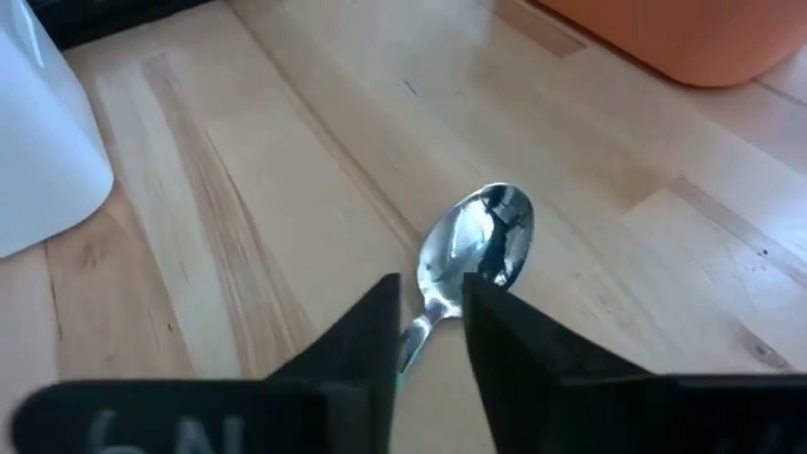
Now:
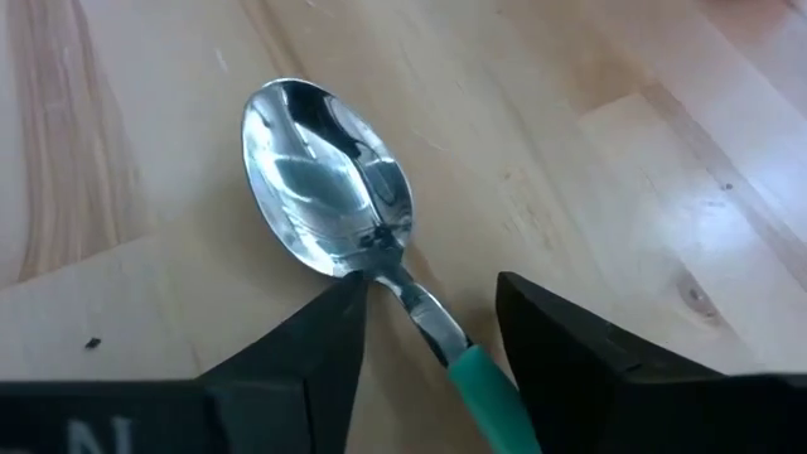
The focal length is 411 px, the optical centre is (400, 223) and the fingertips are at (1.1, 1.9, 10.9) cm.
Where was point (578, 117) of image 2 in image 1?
[620, 217]
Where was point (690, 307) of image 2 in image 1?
[761, 361]
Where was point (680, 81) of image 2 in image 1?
[697, 171]
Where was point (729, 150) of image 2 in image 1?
[755, 221]
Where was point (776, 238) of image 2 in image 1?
out of view
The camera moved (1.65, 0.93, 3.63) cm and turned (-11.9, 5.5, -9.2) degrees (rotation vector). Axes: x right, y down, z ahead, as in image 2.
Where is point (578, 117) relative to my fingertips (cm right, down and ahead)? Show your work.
Match in image 1: (620, 217)
Lens distortion: small
Corrected for the turn = (620, 217) rotated by (11.9, -5.5, 9.2) degrees = (580, 164)
Shift in y = 164 − 117 = 47 px
Pixels from centre = 164 − 223 = -59 px
Depth = (focal length × move down − pixels from centre × move ahead) / shift = (411 × 0.93 − (-59) × 3.63) / 47 = (382.23 − (-214.17)) / 47 = 596.4 / 47 = 12.7 cm
Right of the camera = (x − centre x) × depth / focal length = (578 − 400) × 12.7 / 411 = 5.5 cm
Down from the camera = (y − centre y) × depth / focal length = (117 − 223) × 12.7 / 411 = -3.3 cm
From the fingertips = (right, down, depth) − fingertips = (5.5, -3.3, 12.7) − (1.1, 1.9, 10.9) = (4.4, -5.2, 1.8) cm
Between the fingers? no
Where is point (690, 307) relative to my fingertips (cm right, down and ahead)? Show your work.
Match in image 1: (761, 361)
Lens distortion: small
Corrected for the turn = (761, 361) rotated by (11.9, -5.5, 9.2) degrees = (663, 310)
Shift in x = 663 − 690 = -27 px
Pixels from centre = 663 − 400 = 263 px
Depth = (focal length × move right − pixels from centre × move ahead) / shift = (411 × 1.65 − 263 × 3.63) / (-27) = (678.15 − 954.69) / (-27) = -276.54 / (-27) = 10.2 cm
Right of the camera = (x − centre x) × depth / focal length = (690 − 400) × 10.2 / 411 = 7.2 cm
Down from the camera = (y − centre y) × depth / focal length = (307 − 223) × 10.2 / 411 = 2.1 cm
From the fingertips = (right, down, depth) − fingertips = (7.2, 2.1, 10.2) − (1.1, 1.9, 10.9) = (6.1, 0.2, -0.7) cm
Between the fingers? no
